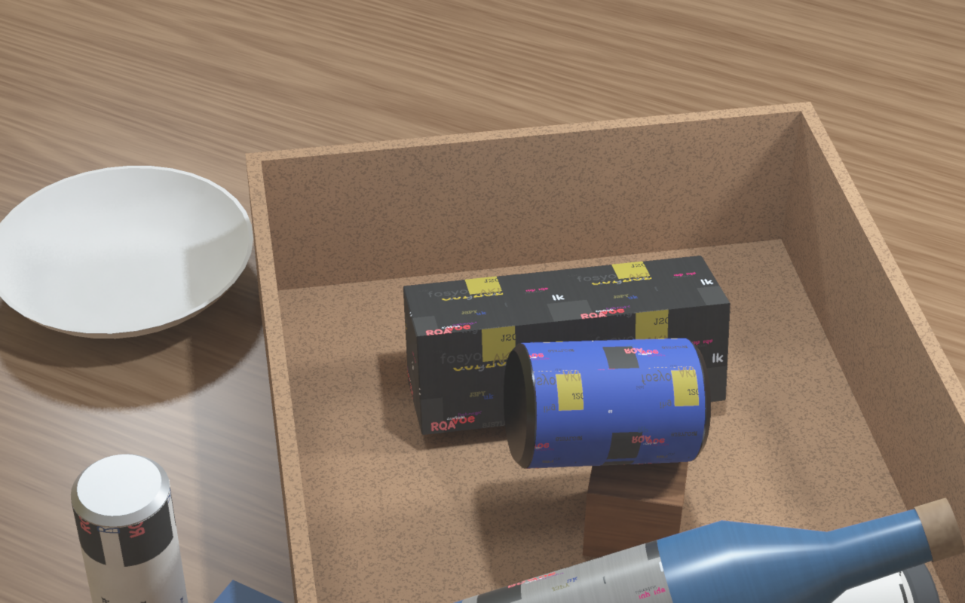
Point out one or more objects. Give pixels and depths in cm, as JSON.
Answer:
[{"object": "box", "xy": [549, 308], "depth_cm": 114.8}]

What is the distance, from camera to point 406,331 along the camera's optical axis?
1.19 metres

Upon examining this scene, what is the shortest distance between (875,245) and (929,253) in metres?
0.20

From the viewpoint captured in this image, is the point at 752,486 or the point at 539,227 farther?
the point at 539,227

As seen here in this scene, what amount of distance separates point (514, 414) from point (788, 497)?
0.673 ft

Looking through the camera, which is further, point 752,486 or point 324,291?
point 324,291

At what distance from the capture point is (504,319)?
3.732ft

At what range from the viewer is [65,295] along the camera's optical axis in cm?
127.7

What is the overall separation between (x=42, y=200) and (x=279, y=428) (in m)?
0.39

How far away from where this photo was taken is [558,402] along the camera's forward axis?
1.02 meters

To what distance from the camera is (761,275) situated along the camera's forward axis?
1.30 m

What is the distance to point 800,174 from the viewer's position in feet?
4.18

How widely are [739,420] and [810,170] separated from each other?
192 mm

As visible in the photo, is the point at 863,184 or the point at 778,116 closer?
the point at 778,116

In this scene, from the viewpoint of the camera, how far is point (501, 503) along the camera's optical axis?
3.718ft

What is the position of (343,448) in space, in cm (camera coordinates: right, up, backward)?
(-9.1, -9.6, -116.8)

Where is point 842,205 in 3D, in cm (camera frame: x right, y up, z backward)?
(24.1, 6.4, -119.3)

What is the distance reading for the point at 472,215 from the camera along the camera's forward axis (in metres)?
1.27
